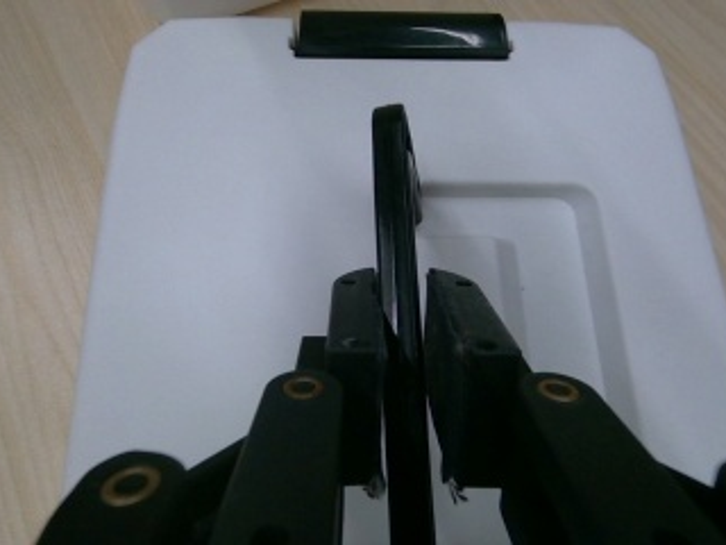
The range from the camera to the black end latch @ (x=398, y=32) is 154 mm.
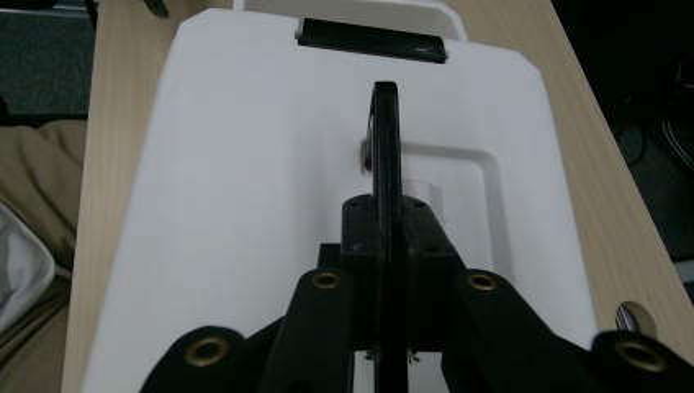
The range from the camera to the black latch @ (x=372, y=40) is 162 mm.
